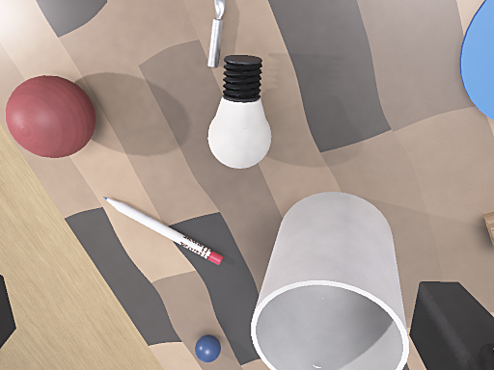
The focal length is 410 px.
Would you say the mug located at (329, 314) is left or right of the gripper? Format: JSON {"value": "right"}
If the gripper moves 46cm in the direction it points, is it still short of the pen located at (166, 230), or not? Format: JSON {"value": false}
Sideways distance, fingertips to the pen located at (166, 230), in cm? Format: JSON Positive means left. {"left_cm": 6.6}
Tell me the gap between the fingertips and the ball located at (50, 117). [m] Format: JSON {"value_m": 0.230}
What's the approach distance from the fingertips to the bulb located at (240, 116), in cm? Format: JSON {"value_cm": 17.9}
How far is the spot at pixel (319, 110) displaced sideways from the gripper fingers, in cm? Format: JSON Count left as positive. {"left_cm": -5.7}
